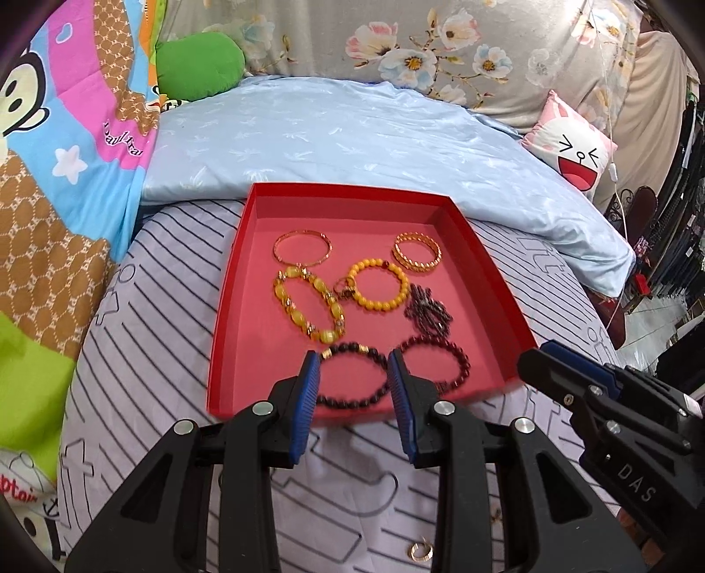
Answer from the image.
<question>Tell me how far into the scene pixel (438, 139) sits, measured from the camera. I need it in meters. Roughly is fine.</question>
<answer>0.54 m</answer>
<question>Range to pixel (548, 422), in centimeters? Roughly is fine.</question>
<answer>19 cm</answer>
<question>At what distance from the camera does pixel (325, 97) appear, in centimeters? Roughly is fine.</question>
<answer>66 cm</answer>
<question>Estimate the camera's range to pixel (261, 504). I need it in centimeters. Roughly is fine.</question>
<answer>4 cm</answer>
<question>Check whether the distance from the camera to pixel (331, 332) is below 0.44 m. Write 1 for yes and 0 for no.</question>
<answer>1</answer>
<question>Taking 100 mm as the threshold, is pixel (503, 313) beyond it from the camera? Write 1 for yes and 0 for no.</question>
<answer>1</answer>
